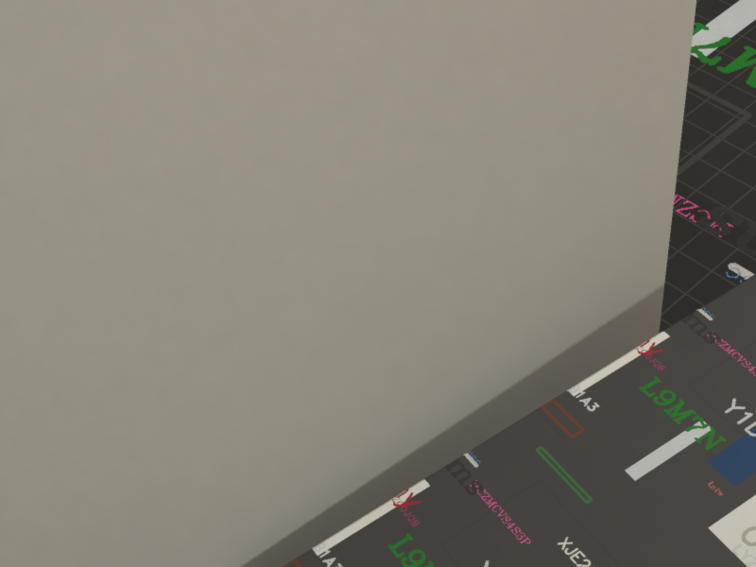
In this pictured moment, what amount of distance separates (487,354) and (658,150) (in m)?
0.07

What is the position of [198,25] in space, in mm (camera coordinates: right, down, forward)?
(-29, -41, 203)

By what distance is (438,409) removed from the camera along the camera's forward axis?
319mm

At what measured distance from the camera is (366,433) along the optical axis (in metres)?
0.30

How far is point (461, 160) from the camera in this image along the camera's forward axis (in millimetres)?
267

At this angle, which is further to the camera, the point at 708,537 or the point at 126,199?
the point at 708,537

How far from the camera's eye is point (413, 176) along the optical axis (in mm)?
260

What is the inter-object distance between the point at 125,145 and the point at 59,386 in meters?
0.05

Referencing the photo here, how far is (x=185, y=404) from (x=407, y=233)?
2.33 inches

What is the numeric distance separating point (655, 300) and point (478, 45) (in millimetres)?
139

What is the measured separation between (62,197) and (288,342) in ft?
0.24

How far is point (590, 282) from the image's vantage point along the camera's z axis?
1.091 ft

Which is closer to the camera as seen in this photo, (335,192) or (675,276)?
(335,192)

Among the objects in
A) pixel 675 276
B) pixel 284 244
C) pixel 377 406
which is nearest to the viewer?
pixel 284 244

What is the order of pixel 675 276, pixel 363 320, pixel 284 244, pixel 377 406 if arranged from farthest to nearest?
pixel 675 276, pixel 377 406, pixel 363 320, pixel 284 244

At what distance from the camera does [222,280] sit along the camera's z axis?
24.0cm

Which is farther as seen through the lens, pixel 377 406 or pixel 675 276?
pixel 675 276

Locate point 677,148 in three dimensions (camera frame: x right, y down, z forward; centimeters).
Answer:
(7.7, -3.4, 32.3)

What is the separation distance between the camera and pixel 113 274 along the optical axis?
22.1cm

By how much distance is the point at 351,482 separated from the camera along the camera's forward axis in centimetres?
31.2

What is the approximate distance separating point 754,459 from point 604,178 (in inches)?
2.99

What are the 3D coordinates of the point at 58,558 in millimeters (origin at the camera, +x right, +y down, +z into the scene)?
(-65, 56, 255)

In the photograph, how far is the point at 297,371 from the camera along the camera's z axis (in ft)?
0.89
